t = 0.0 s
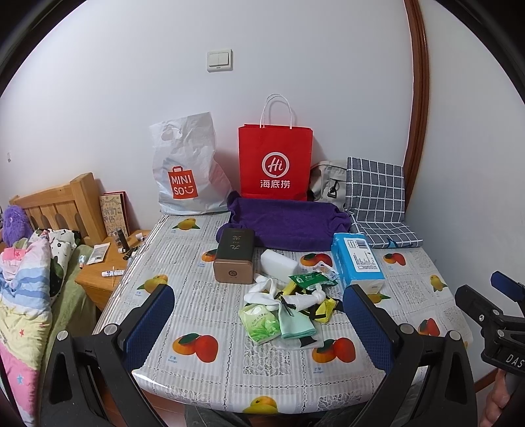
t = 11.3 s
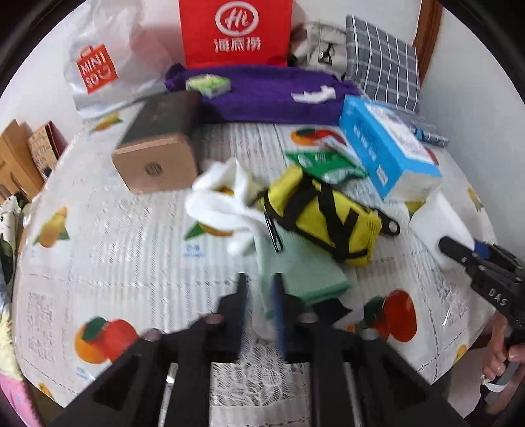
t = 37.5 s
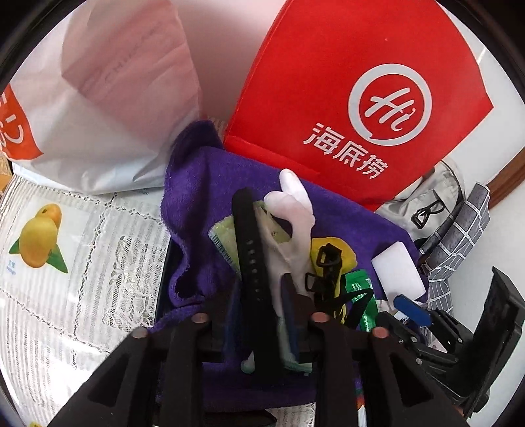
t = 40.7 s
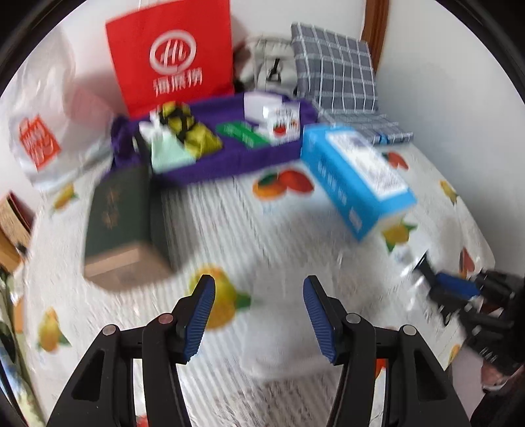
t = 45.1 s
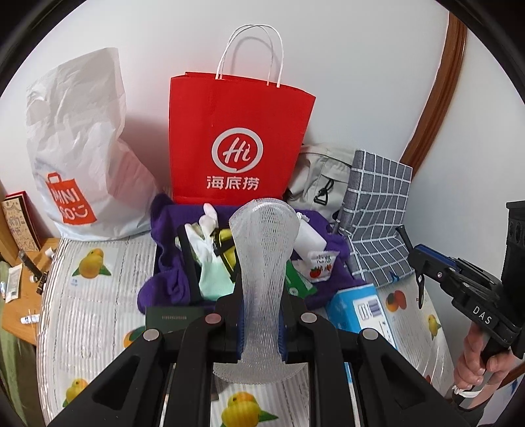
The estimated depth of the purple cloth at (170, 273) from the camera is 28.9 centimetres.
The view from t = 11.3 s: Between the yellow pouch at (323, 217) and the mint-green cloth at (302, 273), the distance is 4.8 centimetres.
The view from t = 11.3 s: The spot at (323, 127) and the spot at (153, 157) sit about 24.3 centimetres from each other.
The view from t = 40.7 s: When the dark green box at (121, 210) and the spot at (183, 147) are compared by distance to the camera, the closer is the dark green box at (121, 210).
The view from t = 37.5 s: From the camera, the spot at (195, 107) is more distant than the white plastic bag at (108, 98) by 8.4 centimetres.
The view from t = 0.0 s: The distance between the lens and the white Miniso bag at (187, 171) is 52.8 centimetres.
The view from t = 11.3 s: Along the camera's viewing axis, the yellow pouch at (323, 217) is 15.4 centimetres out.
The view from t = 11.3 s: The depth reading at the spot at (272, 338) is 13.3 centimetres.
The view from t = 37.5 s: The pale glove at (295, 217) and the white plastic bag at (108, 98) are 14.3 centimetres apart.
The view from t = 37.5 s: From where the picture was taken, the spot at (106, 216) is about 14.1 centimetres away.
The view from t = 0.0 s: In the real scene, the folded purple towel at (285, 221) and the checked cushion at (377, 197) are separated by 33.5 centimetres, point to point.
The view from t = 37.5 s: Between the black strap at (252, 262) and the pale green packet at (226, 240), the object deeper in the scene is the pale green packet.
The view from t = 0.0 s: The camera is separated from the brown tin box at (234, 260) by 39.8 centimetres.
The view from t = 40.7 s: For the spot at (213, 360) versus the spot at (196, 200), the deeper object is the spot at (196, 200).
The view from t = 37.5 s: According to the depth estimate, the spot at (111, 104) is 6.8 centimetres from the camera.
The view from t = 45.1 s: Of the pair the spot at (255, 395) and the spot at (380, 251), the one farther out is the spot at (380, 251).
